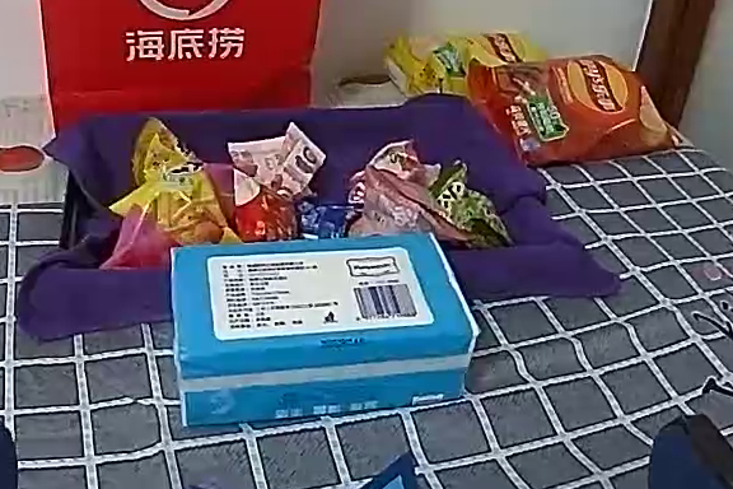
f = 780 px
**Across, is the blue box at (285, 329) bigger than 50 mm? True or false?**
True

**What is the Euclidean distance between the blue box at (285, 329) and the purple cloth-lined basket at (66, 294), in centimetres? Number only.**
14.4

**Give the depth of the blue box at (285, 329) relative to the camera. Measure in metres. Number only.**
0.390

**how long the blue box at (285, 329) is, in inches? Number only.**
6.1

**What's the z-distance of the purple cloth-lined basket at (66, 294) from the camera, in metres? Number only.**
0.442

